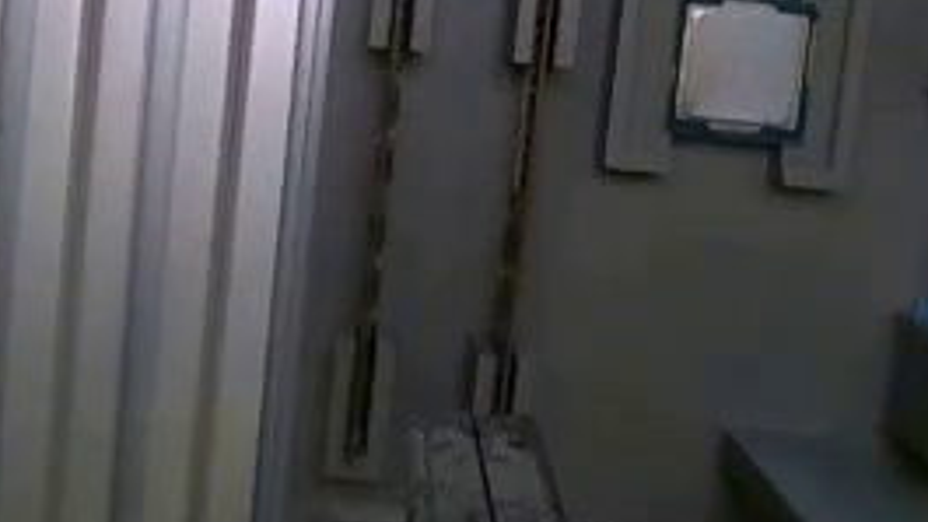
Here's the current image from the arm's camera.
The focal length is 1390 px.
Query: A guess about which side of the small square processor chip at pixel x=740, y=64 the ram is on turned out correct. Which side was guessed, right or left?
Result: Left.
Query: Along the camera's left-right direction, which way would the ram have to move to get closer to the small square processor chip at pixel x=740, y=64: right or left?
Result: Right.
